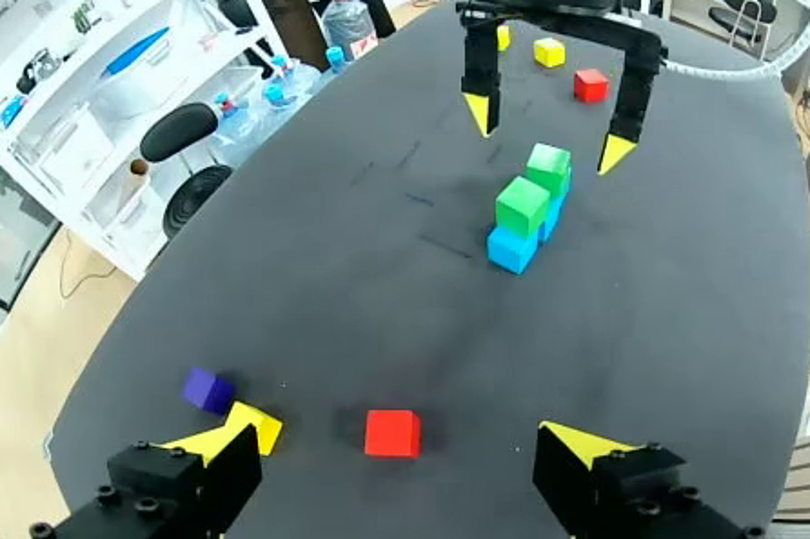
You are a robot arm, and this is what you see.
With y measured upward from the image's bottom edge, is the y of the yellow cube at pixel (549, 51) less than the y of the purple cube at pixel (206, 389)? no
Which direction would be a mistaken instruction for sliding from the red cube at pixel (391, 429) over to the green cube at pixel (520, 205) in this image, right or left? left
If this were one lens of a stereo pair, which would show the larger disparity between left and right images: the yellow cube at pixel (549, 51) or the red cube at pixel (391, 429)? the red cube
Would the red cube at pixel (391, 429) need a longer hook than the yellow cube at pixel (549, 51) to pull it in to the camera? no
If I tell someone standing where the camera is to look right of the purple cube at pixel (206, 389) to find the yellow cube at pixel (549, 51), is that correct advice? yes
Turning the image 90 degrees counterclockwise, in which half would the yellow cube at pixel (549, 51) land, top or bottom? top
